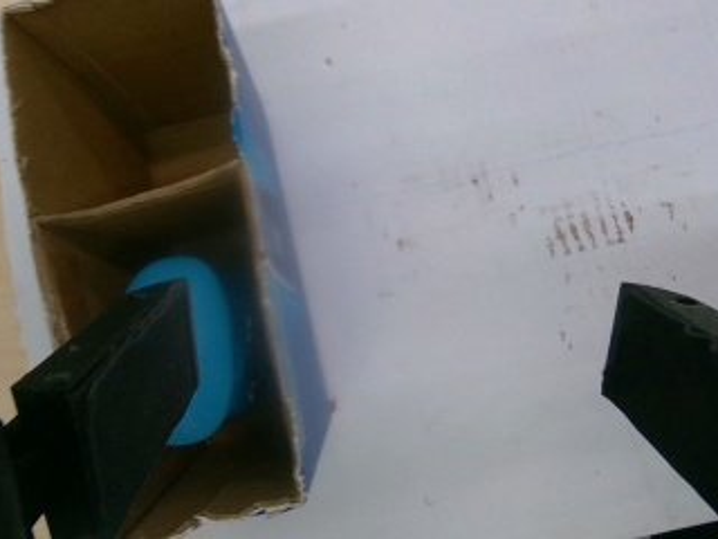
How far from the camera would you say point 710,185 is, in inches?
Estimated at 15.2 in.
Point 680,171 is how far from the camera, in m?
Somewhere near 0.387 m.
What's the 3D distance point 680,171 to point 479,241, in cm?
approx 17.1 cm
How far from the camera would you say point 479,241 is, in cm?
Around 38.1 cm.
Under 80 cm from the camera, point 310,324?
Yep
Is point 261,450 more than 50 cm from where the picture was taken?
Nope
